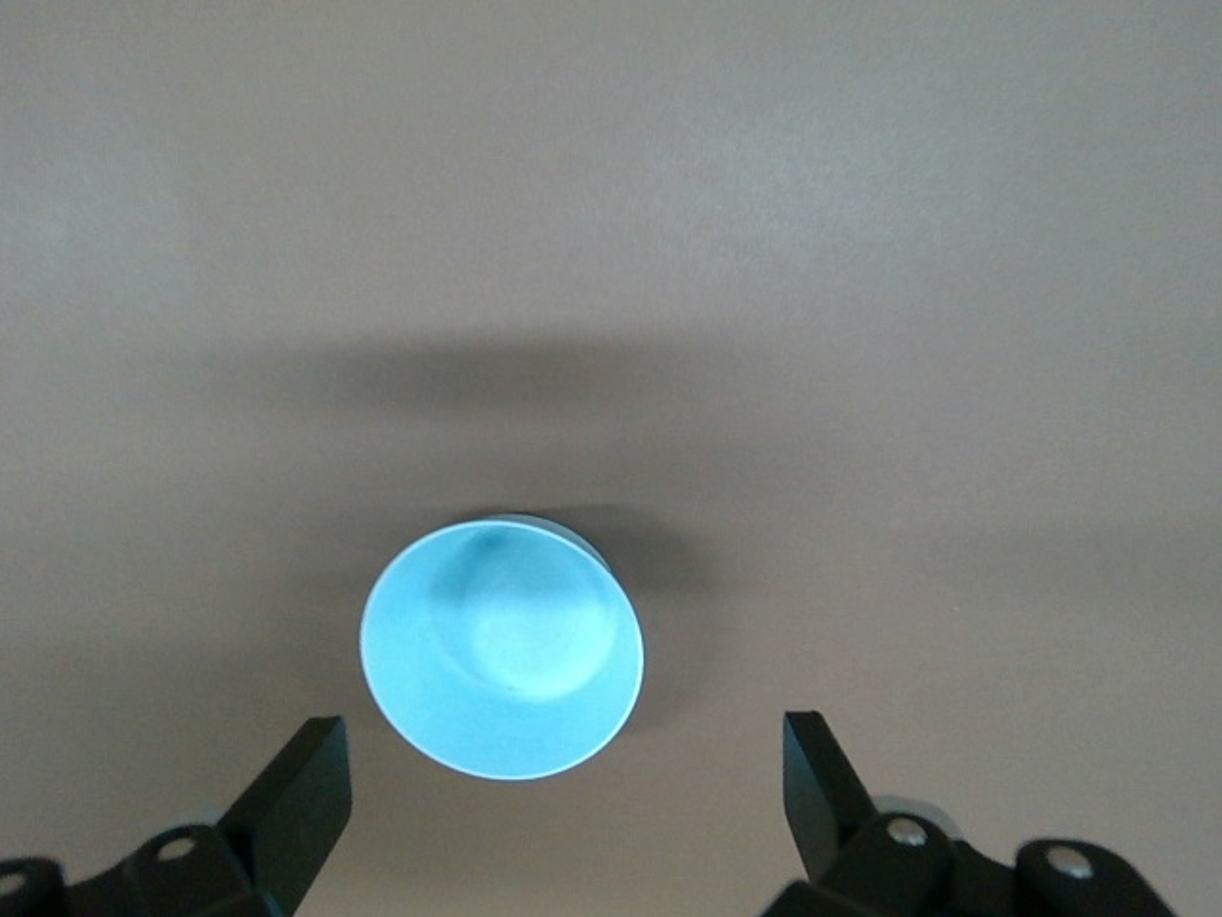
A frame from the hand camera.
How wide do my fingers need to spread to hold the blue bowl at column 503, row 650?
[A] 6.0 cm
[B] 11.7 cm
B
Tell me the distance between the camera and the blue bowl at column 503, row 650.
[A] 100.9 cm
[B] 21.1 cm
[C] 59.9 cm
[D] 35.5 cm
D
